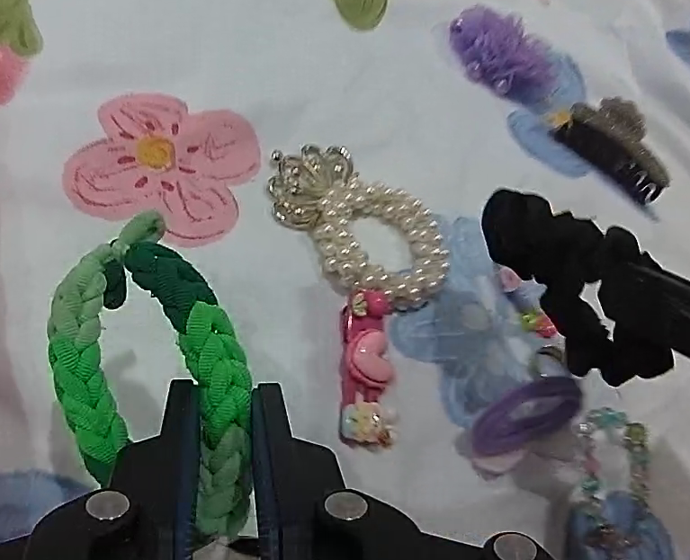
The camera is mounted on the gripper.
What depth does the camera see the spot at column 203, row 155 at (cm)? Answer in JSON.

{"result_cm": 22}

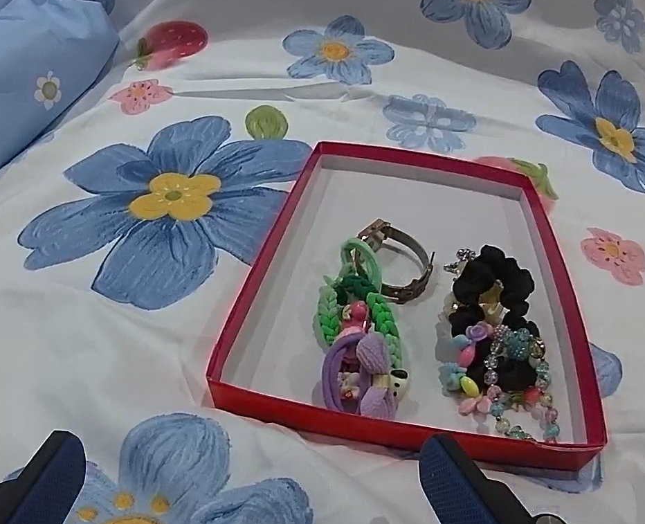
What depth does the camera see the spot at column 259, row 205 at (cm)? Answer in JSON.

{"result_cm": 35}

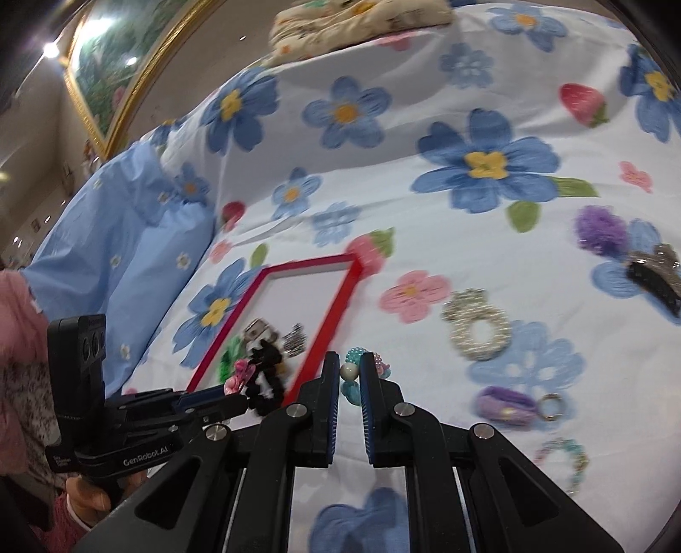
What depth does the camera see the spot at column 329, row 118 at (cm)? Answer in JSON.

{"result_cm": 46}

